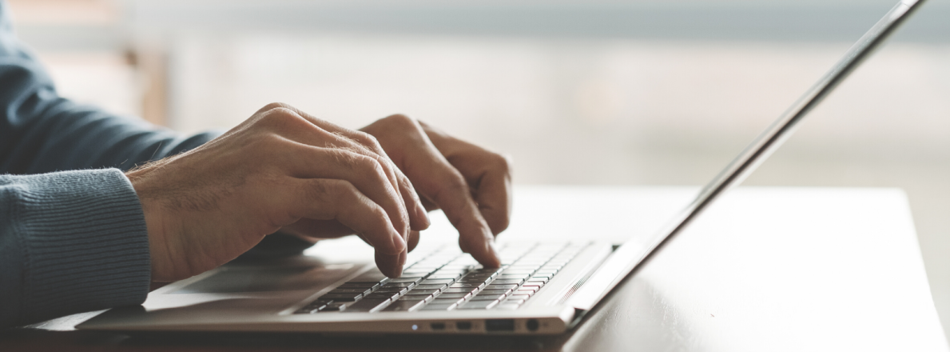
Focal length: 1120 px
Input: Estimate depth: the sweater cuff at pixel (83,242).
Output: 21.0 inches
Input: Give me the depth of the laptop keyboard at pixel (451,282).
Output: 23.2 inches
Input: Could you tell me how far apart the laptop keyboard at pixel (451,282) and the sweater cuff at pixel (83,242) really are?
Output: 7.2 inches
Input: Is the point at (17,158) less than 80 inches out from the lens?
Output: yes
